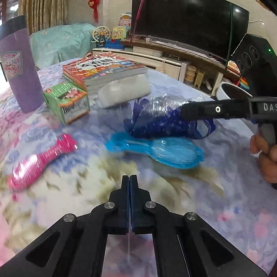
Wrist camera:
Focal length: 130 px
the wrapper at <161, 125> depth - 12.0 cm
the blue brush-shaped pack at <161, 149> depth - 11.6 cm
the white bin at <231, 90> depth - 28.2 cm
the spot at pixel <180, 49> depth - 100.2 cm
